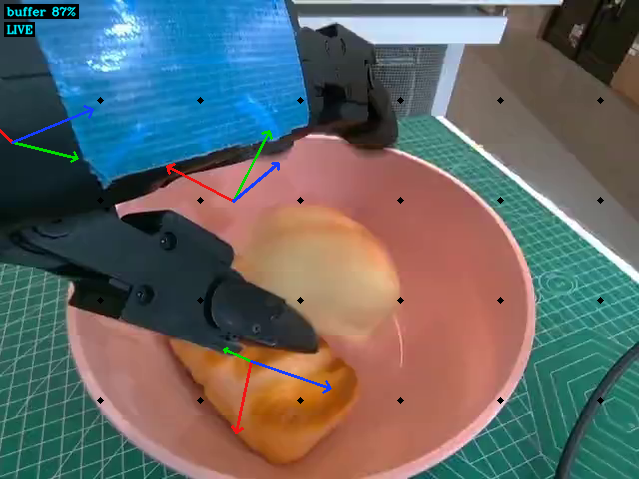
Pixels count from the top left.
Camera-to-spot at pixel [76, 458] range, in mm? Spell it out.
Two hundred millimetres.
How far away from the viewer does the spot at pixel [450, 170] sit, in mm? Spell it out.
Three hundred ninety-nine millimetres.
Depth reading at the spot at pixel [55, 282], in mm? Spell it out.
Two hundred seventy-nine millimetres.
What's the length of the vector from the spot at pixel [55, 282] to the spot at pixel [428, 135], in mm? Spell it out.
Three hundred ninety-one millimetres.
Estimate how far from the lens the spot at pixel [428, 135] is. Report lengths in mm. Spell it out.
Four hundred fifty millimetres.
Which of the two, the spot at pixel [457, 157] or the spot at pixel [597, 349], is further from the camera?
The spot at pixel [457, 157].
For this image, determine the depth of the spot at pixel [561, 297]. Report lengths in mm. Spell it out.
Two hundred eighty-eight millimetres.
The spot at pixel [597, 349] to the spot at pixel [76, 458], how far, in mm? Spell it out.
Three hundred eighteen millimetres.
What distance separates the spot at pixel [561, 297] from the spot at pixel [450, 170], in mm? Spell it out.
One hundred sixty-six millimetres.
